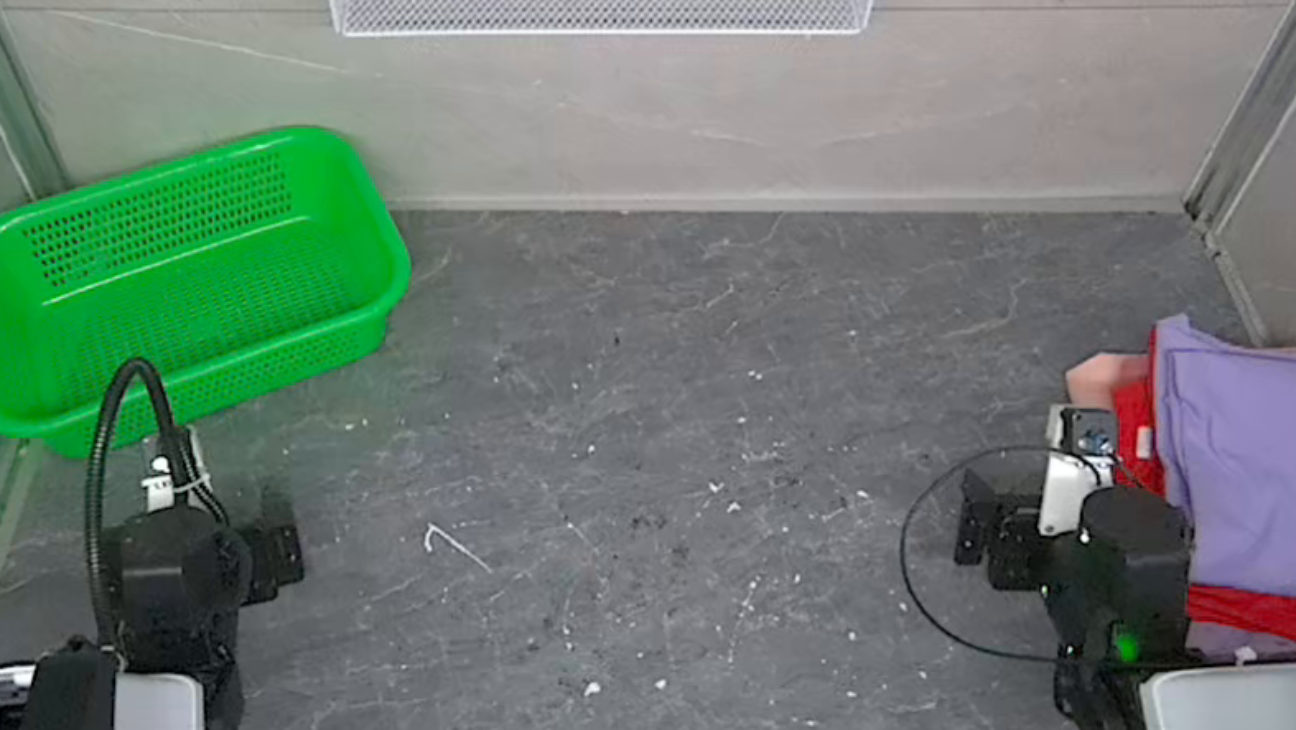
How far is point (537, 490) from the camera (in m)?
1.023
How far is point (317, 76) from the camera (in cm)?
114.0
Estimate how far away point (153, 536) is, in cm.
74.2
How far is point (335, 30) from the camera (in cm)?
95.5
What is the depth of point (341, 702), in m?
0.906
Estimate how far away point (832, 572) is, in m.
0.975
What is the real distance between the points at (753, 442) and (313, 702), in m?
0.424
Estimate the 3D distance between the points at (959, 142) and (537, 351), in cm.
46.8
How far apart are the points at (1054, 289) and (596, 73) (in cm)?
49.3
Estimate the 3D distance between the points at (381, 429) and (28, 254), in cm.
37.5
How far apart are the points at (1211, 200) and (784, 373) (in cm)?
51.5
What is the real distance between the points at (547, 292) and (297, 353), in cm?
25.4
